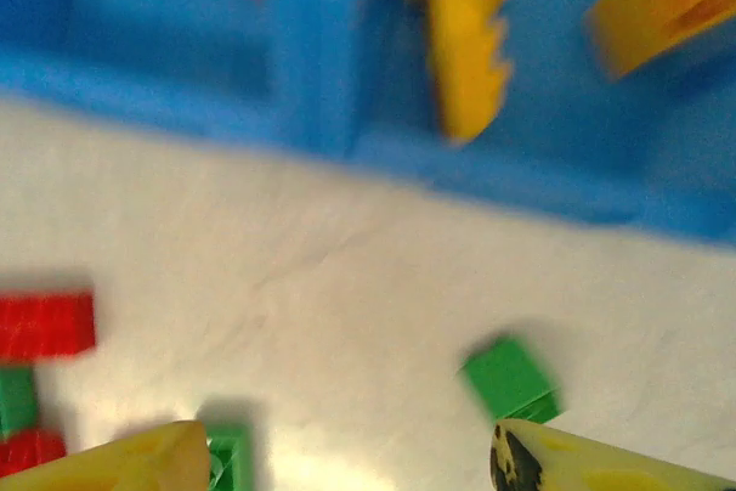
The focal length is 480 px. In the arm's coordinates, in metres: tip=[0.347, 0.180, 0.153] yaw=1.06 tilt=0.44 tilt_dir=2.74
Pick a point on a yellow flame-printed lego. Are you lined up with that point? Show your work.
Yellow flame-printed lego: pixel (647, 13)
Going straight down, the gripper lands at: (362, 332)
Offset right in the image ≈ 0.107 m
Offset up in the image ≈ 0.125 m
Image right, in the arm's axes = (cos(yaw), sin(yaw)) = (cos(1.06), sin(1.06)) = (0.489, 0.872)
Image up, in the arm's axes = (-sin(yaw), cos(yaw)) = (-0.872, 0.489)
Move = offset right · image right + offset up · image up = 0.107 · (0.489, 0.872) + 0.125 · (-0.872, 0.489) = (-0.057, 0.154) m
Goal = tip + move = (0.347, 0.180) + (-0.057, 0.154) = (0.290, 0.334) m
Length of the move = √((-0.057)² + 0.154²) = 0.164 m
Lined up (within 0.02 m)? 0.164 ≥ 0.02, so no
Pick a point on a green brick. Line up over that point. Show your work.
Green brick: pixel (502, 373)
Going straight down, the gripper lands at: (362, 332)
Offset right in the image ≈ 0.061 m
Offset up in the image ≈ -0.014 m
Image right, in the arm's axes = (cos(yaw), sin(yaw)) = (cos(1.06), sin(1.06)) = (0.489, 0.872)
Image up, in the arm's axes = (-sin(yaw), cos(yaw)) = (-0.872, 0.489)
Move = offset right · image right + offset up · image up = 0.061 · (0.489, 0.872) + (-0.014) · (-0.872, 0.489) = (0.042, 0.046) m
Goal = tip + move = (0.347, 0.180) + (0.042, 0.046) = (0.389, 0.226) m
Length of the move = √(0.042² + 0.046²) = 0.062 m
Lined up before moving (within 0.02 m)? 0.062 ≥ 0.02, so no
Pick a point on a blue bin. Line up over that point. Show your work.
Blue bin: pixel (311, 66)
Going straight down, the gripper lands at: (362, 332)
Offset right in the image ≈ -0.012 m
Offset up in the image ≈ 0.091 m
Image right, in the arm's axes = (cos(yaw), sin(yaw)) = (cos(1.06), sin(1.06)) = (0.489, 0.872)
Image up, in the arm's axes = (-sin(yaw), cos(yaw)) = (-0.872, 0.489)
Move = offset right · image right + offset up · image up = -0.012 · (0.489, 0.872) + 0.091 · (-0.872, 0.489) = (-0.085, 0.034) m
Goal = tip + move = (0.347, 0.180) + (-0.085, 0.034) = (0.262, 0.214) m
Length of the move = √((-0.085)² + 0.034²) = 0.092 m
Lined up before moving (within 0.02 m)? 0.092 ≥ 0.02, so no
